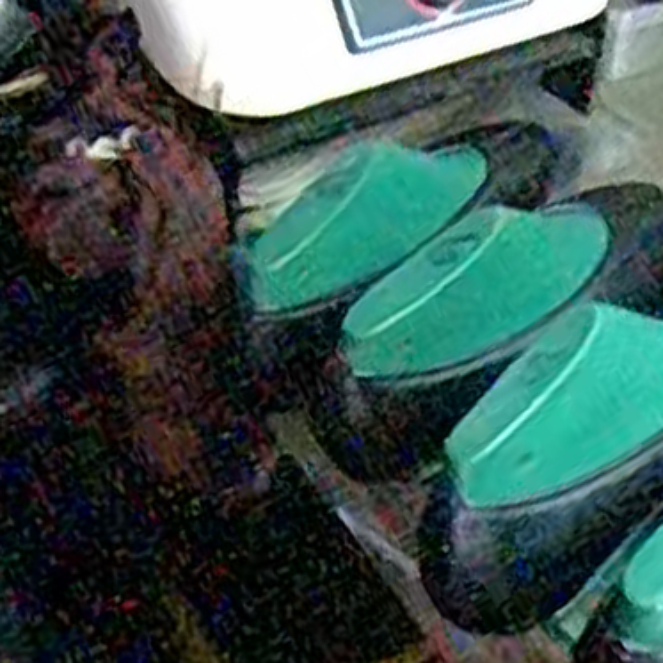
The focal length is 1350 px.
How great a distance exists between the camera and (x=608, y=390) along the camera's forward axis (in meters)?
0.515

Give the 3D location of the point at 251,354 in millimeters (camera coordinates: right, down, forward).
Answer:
(-45, 13, 784)

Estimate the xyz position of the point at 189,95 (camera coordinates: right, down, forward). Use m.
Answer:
(-0.071, -0.119, 0.677)

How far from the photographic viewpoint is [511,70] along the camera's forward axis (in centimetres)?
75.5

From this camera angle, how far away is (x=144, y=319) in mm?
785

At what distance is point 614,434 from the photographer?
518mm

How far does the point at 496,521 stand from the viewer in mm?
494

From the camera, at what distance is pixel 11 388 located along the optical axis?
0.821m

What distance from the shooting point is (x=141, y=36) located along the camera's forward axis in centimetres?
68.6

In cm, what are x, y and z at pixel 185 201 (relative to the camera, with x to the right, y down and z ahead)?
(-7.6, -6.9, 71.4)

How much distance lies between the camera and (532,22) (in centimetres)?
73.4

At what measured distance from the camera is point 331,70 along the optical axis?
0.686m
